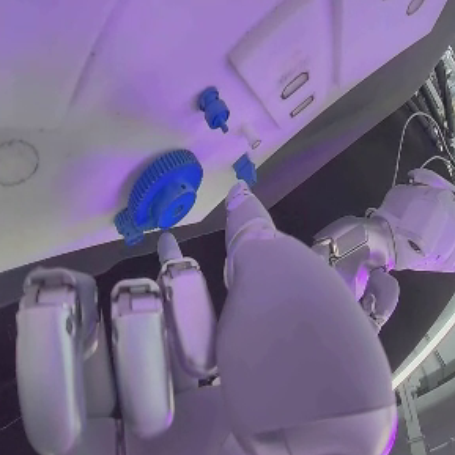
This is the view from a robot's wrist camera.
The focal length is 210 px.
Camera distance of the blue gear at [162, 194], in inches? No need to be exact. 5 in
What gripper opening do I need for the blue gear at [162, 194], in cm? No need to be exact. 4 cm
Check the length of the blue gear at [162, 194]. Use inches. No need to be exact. 3 in
